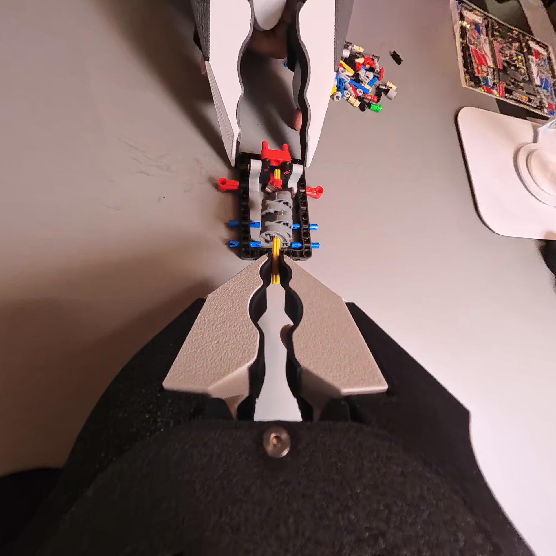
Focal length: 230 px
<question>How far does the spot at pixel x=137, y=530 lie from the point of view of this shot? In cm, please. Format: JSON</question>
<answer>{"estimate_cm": 3.9}</answer>
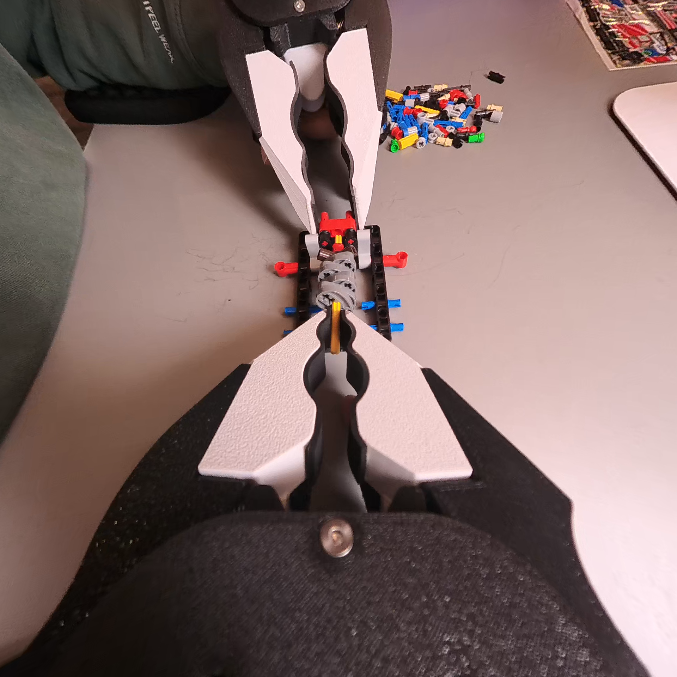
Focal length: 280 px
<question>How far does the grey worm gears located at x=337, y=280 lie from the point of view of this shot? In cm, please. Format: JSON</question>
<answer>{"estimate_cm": 14.5}</answer>
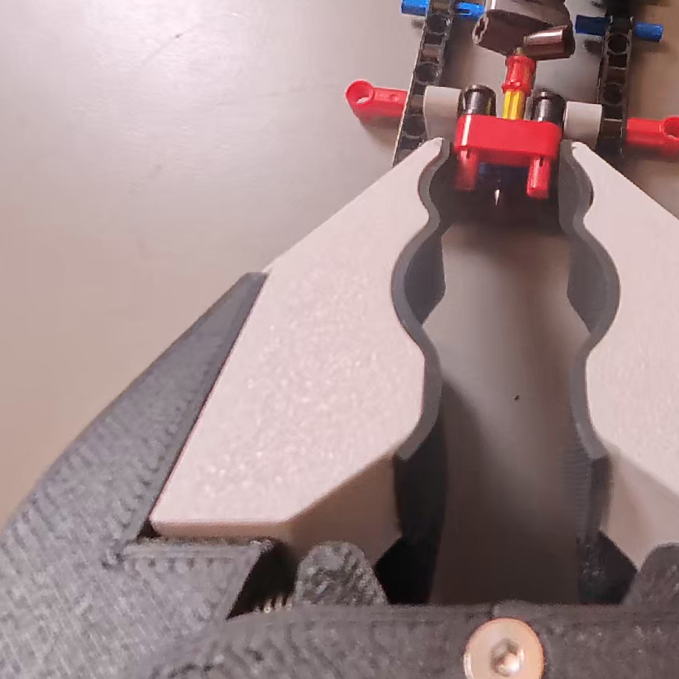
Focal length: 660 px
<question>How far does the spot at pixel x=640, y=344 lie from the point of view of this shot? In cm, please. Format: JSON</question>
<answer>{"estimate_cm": 7.8}</answer>
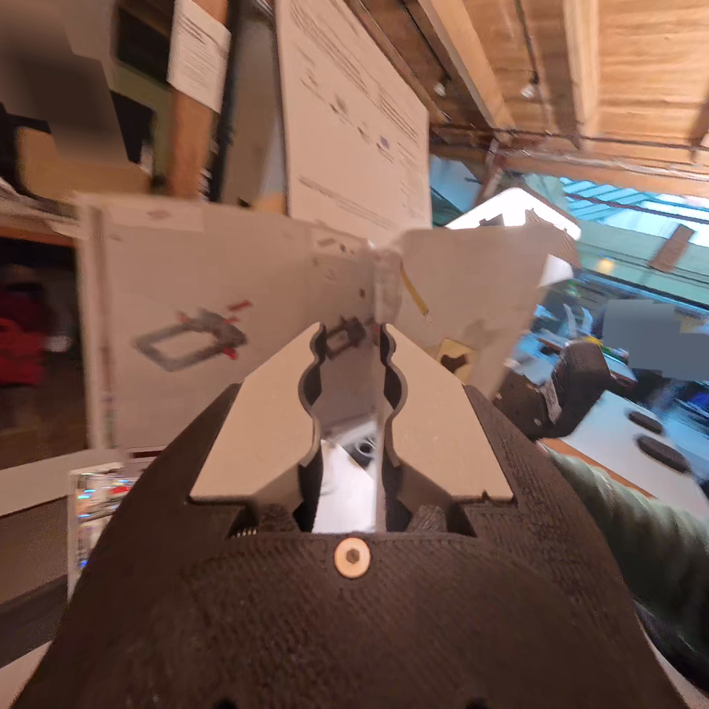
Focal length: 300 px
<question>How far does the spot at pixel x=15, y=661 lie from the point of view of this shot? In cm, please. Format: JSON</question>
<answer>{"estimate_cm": 21.5}</answer>
